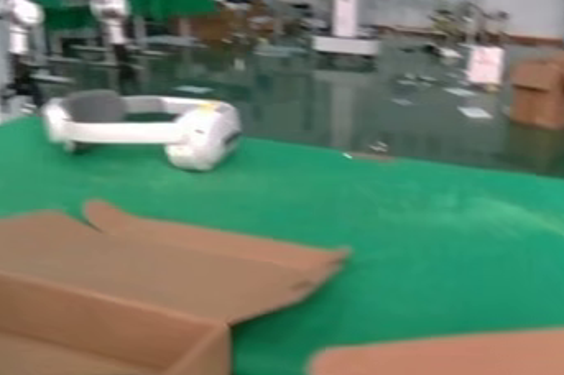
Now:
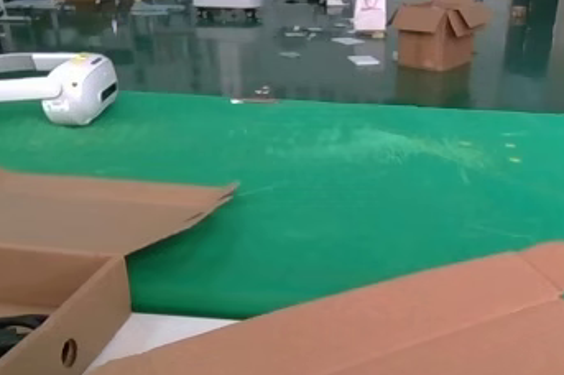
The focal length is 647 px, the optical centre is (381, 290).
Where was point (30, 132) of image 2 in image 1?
[153, 174]
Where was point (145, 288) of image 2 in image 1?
[246, 358]
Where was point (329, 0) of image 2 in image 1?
[445, 51]
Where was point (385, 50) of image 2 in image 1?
[497, 103]
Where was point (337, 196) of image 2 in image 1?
[451, 271]
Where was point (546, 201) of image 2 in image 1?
out of view
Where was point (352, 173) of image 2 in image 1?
[467, 246]
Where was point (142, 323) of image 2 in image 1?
out of view
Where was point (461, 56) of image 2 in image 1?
out of view
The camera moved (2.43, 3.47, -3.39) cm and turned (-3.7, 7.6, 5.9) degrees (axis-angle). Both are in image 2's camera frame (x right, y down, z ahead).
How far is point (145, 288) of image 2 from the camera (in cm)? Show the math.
Match in image 1: (246, 358)
Lens distortion: small
Corrected for the turn = (246, 358) rotated by (3.7, -7.6, -5.9) degrees = (160, 336)
Parallax in y = 336 - 288 = 48 px
Pixels from centre = 336 - 290 = 46 px
Depth = (focal length × move down - pixels from centre × move ahead) / parallax = (647 × 3.47 - 46 × (-3.39)) / 48 = (2245.09 - (-155.94)) / 48 = 2401.03 / 48 = 50.0 cm
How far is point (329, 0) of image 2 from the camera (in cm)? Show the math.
Match in image 1: (445, 51)
Lens distortion: small
Corrected for the turn = (445, 51) rotated by (3.7, -7.6, -5.9) degrees = (332, 2)
Parallax in x = 332 - 329 = 3 px, too small to triangulate
Estimated depth ≈ 521.8 cm
